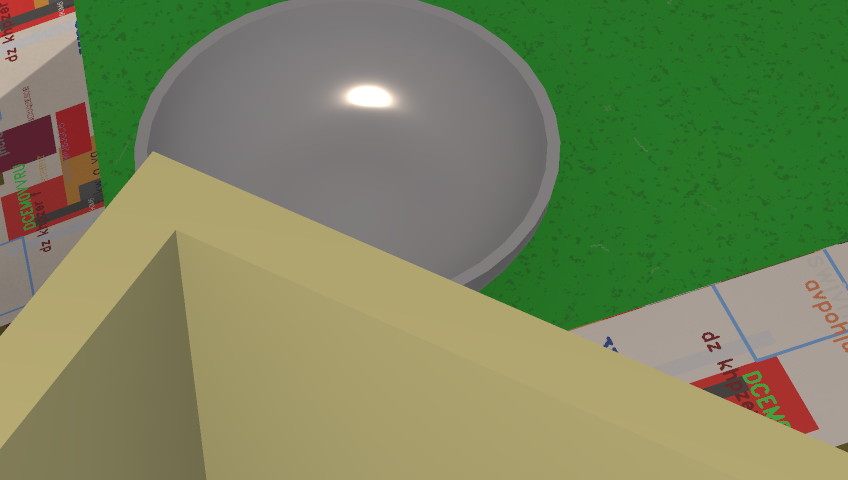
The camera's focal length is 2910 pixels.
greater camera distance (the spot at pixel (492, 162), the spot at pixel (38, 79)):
the spot at pixel (492, 162)
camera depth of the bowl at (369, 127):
0.715 m
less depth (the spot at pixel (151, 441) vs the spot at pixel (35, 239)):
the spot at pixel (151, 441)
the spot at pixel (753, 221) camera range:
0.700 m
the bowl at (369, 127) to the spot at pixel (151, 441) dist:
0.222 m
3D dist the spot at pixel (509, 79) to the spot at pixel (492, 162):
0.020 m
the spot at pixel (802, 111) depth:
0.723 m
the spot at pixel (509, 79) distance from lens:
0.699 m
